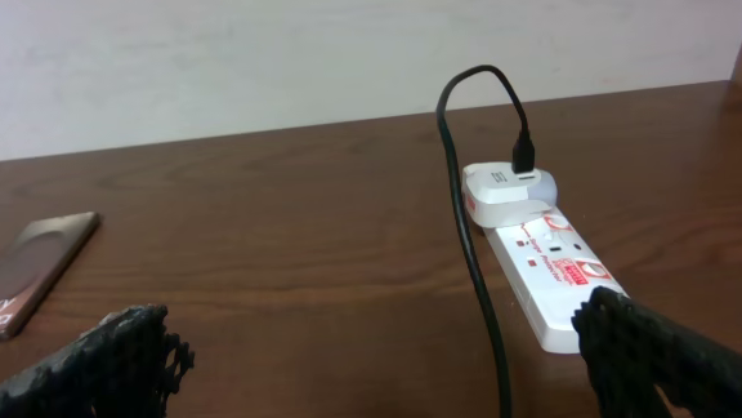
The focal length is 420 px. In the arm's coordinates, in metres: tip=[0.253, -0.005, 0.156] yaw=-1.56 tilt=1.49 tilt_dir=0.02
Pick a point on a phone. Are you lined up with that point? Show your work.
Phone: pixel (17, 275)
Spot straight below the gripper: below the picture
Gap right in the picture ≈ -0.330 m
Gap up in the picture ≈ 0.218 m
Picture right, in the arm's axes = (cos(yaw), sin(yaw)) = (cos(-1.56), sin(-1.56)) = (0.011, -1.000)
Picture up, in the arm's axes = (-sin(yaw), cos(yaw)) = (1.000, 0.011)
Move = gap right × picture right + gap up × picture up = -0.330 × (0.011, -1.000) + 0.218 × (1.000, 0.011) = (0.214, 0.332) m
Goal = tip + move = (0.253, -0.005) + (0.214, 0.332) = (0.467, 0.327) m
Distance to move = √(0.214² + 0.332²) = 0.395 m
Lined up (within 0.02 m)? 0.395 ≥ 0.02, so no
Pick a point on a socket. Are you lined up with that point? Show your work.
Socket: pixel (558, 270)
Spot straight below the gripper: below the picture
Gap right in the picture ≈ 0.124 m
Gap up in the picture ≈ 0.161 m
Picture right, in the arm's axes = (cos(yaw), sin(yaw)) = (cos(-1.56), sin(-1.56)) = (0.011, -1.000)
Picture up, in the arm's axes = (-sin(yaw), cos(yaw)) = (1.000, 0.011)
Move = gap right × picture right + gap up × picture up = 0.124 × (0.011, -1.000) + 0.161 × (1.000, 0.011) = (0.162, -0.122) m
Goal = tip + move = (0.253, -0.005) + (0.162, -0.122) = (0.415, -0.127) m
Distance to move = √(0.162² + (-0.122)²) = 0.203 m
Lined up (within 0.02 m)? 0.203 ≥ 0.02, so no
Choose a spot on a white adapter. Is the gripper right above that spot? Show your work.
White adapter: pixel (506, 192)
Spot straight below the gripper: below the picture
Gap right in the picture ≈ 0.103 m
Gap up in the picture ≈ 0.220 m
Picture right, in the arm's axes = (cos(yaw), sin(yaw)) = (cos(-1.56), sin(-1.56)) = (0.011, -1.000)
Picture up, in the arm's axes = (-sin(yaw), cos(yaw)) = (1.000, 0.011)
Move = gap right × picture right + gap up × picture up = 0.103 × (0.011, -1.000) + 0.220 × (1.000, 0.011) = (0.221, -0.101) m
Goal = tip + move = (0.253, -0.005) + (0.221, -0.101) = (0.474, -0.106) m
Distance to move = √(0.221² + (-0.101)²) = 0.243 m
Lined up (within 0.02 m)? 0.243 ≥ 0.02, so no
